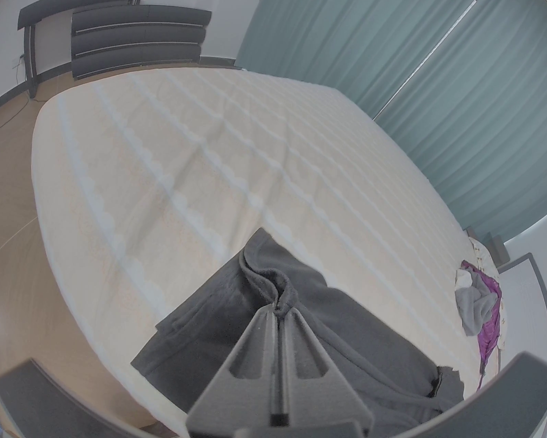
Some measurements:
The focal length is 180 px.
Q1. Determine whether the point at (313, 100) is positioned at a distance of less than 1000 millimetres from the camera. True or false?
A1. True

Q2. How much farther from the viewer is the point at (184, 101) than the point at (229, 183)?
A2. The point at (184, 101) is 49 millimetres farther back.

Q3. If you stretched a string from the point at (363, 361) straight to the point at (232, 314), how long would it be?
A3. I'd say 153 millimetres.

Q4. In this photo, does the point at (232, 314) lie less than 300 millimetres from the point the shot was taken from? True or false?
A4. True

Q5. camera to the point at (137, 273) distance pls
A5. 131 millimetres, roughly.

Q6. Are the camera and the point at (363, 361) separated by more than 70 millimetres? True or false?
A6. True

Q7. Could you estimate how far the point at (380, 94) is from the camera?
A7. It's 1085 millimetres away.

Q8. Work out how far the point at (380, 94) is from the point at (137, 273).
A8. About 1700 millimetres.

